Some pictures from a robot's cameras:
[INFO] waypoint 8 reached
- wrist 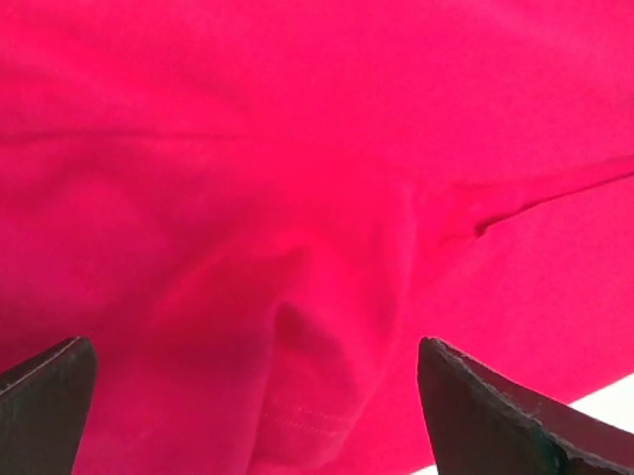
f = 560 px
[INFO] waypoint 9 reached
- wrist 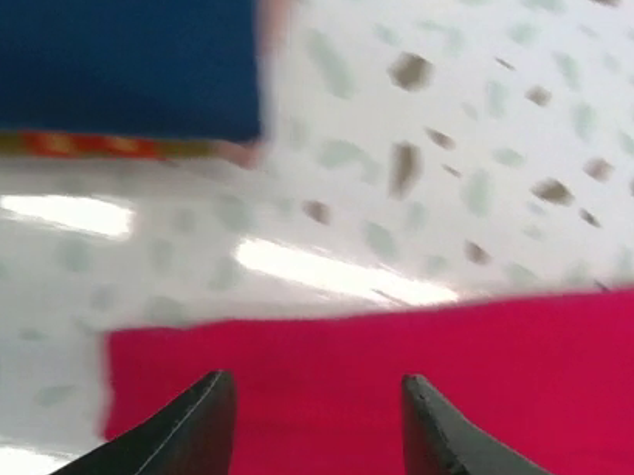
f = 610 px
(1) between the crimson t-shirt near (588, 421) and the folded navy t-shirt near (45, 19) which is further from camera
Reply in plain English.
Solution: The crimson t-shirt lies farther out.
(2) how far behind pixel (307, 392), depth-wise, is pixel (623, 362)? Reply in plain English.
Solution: About 0.043 meters further away.
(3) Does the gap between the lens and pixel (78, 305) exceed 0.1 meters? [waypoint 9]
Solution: Yes.
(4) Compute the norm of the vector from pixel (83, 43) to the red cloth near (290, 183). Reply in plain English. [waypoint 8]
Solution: Looks like 0.082 meters.
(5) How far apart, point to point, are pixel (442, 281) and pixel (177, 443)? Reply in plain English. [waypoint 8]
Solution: Roughly 0.133 meters in a straight line.
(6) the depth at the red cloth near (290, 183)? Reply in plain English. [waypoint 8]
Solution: The depth is 0.203 meters.
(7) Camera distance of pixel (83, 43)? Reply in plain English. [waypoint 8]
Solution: I'd say 0.174 meters.
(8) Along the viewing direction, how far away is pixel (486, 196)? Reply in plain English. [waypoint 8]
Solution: Depth: 0.264 meters.
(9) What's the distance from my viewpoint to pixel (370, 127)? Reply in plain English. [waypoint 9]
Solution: Approximately 0.275 meters.
